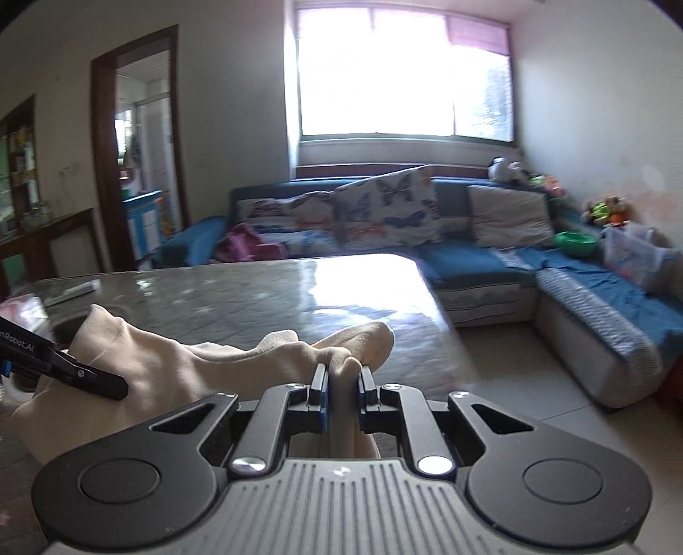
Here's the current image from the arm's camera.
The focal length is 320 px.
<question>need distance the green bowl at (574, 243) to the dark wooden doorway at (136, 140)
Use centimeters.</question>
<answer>roughly 449.4cm</answer>
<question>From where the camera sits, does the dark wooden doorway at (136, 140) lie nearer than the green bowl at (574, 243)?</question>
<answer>Nope.</answer>
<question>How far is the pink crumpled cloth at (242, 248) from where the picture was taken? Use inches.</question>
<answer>It's about 59.9in away.</answer>
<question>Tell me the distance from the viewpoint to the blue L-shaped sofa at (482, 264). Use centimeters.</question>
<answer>It's about 147.1cm away.</answer>
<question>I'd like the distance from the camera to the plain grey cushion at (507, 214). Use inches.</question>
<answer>About 69.7in.</answer>
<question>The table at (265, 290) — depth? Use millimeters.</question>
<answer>Estimated at 518mm.</answer>
